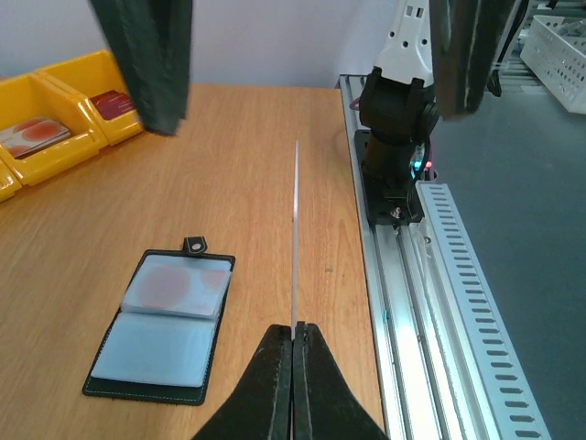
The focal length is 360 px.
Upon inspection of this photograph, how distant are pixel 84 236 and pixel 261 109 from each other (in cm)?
35.9

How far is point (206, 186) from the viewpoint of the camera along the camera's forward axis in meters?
0.487

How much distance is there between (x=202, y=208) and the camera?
459 mm

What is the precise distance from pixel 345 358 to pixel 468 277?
0.169 m

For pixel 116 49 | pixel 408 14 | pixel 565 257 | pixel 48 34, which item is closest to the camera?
pixel 116 49

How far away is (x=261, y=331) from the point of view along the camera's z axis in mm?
343

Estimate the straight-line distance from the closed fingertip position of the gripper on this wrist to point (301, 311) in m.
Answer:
0.272

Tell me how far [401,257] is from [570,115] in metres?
0.490

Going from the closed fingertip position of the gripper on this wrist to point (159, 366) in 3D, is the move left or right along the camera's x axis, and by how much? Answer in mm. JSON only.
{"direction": "left", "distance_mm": 115}

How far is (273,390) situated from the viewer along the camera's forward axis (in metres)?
0.064

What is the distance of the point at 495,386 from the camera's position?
0.309m

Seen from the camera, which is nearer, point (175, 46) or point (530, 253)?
point (175, 46)

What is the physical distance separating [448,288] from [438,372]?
9.5cm

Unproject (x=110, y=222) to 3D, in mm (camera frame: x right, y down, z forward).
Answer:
(-221, 6, 438)

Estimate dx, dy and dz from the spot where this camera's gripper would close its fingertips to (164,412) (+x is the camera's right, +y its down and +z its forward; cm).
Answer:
(-10.4, 12.7, 19.6)

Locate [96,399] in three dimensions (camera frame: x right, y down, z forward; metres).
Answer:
(-0.162, 0.153, 0.298)

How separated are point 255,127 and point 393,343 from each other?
39.9 centimetres

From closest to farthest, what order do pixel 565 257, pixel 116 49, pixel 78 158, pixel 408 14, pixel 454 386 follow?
pixel 116 49, pixel 454 386, pixel 408 14, pixel 565 257, pixel 78 158

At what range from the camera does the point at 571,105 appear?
620mm

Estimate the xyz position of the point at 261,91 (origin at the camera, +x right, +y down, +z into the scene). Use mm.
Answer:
(-55, -240, 683)

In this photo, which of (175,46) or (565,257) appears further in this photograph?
(565,257)

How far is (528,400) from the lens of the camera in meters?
0.301

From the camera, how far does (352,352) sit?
1.086 feet

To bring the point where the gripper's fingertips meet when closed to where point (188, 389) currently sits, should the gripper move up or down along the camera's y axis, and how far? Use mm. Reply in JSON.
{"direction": "down", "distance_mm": 112}

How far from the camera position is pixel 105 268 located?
1.283 ft

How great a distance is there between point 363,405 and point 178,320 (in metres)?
0.185

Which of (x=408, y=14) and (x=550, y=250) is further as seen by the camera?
(x=550, y=250)
